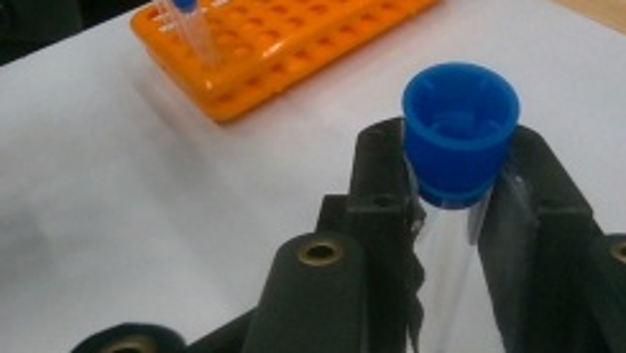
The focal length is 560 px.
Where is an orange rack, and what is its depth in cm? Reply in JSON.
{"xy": [305, 1], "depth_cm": 43.2}
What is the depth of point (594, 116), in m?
0.384
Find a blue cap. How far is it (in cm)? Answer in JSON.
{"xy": [461, 101], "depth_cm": 8.8}
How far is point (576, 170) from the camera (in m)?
0.354
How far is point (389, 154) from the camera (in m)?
0.091
